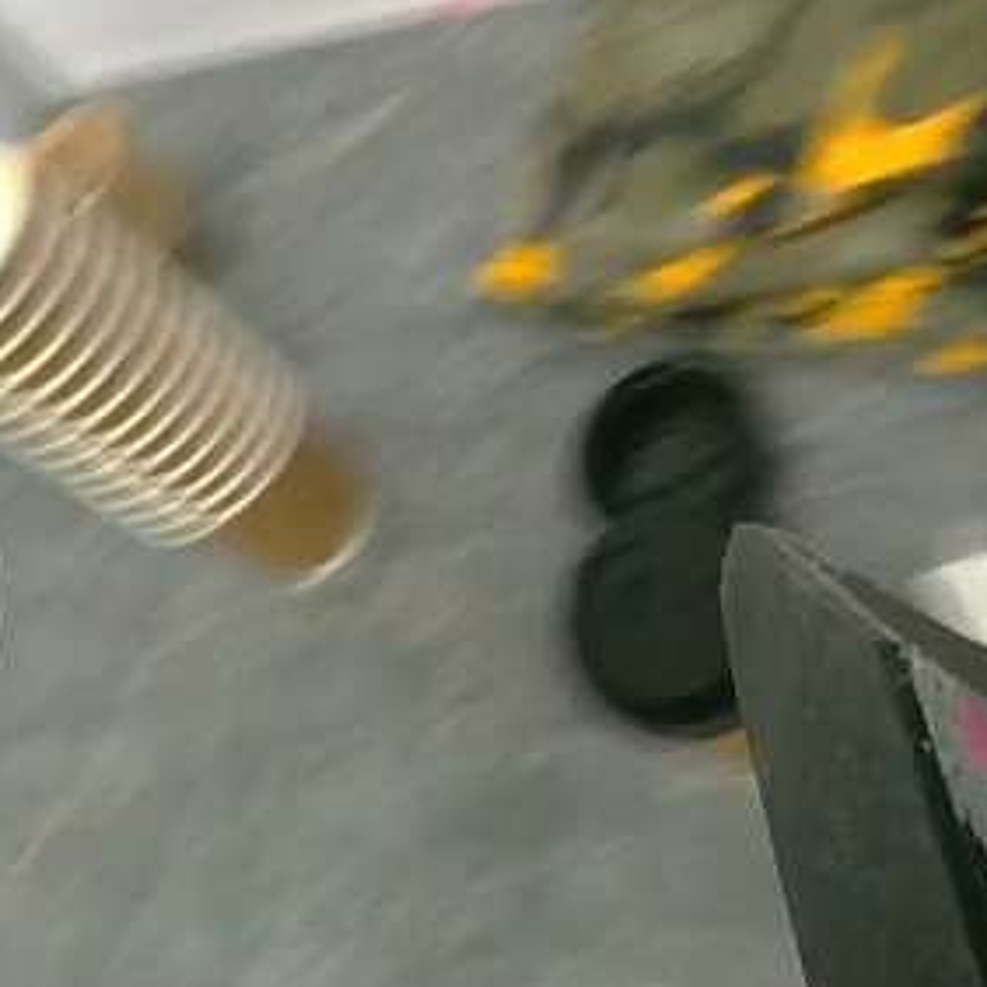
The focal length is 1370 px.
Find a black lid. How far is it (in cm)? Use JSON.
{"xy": [649, 579], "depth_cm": 47.0}
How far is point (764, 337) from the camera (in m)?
0.609
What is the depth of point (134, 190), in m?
0.818
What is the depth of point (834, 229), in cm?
58.6
